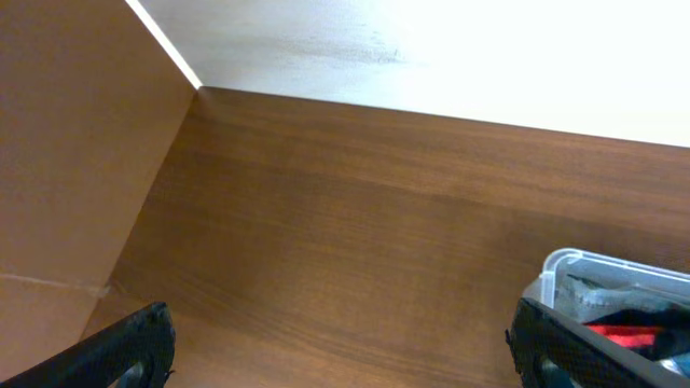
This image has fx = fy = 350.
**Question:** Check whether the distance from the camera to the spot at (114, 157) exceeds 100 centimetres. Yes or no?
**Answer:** No

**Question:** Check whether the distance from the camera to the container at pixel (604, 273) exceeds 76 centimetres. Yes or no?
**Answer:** No

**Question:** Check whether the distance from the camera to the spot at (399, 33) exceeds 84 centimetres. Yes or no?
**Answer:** No

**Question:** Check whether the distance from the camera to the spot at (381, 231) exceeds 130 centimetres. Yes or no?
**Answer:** No

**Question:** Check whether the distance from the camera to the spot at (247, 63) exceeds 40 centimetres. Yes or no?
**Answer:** Yes

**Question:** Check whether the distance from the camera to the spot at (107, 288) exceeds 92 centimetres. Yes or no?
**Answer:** No

